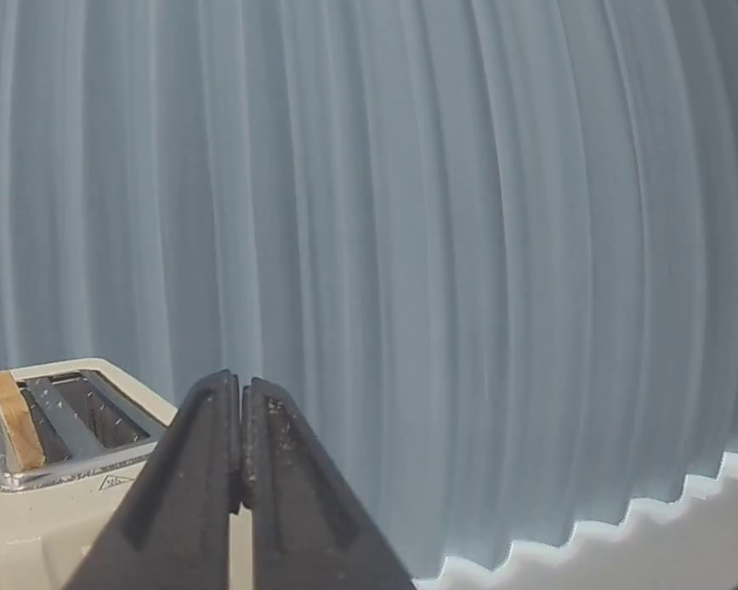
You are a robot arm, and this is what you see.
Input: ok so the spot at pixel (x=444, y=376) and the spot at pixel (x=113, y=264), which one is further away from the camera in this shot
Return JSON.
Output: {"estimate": "spot at pixel (x=444, y=376)"}
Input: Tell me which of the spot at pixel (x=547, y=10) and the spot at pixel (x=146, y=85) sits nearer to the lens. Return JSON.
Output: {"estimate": "spot at pixel (x=146, y=85)"}
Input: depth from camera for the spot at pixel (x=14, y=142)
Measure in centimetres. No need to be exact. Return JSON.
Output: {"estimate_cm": 76}
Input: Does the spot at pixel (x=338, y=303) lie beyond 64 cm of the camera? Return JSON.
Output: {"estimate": true}
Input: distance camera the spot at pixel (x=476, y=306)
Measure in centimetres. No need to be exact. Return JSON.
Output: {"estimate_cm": 110}
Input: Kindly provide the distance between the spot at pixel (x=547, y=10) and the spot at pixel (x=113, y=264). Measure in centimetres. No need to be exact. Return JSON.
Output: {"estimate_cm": 126}
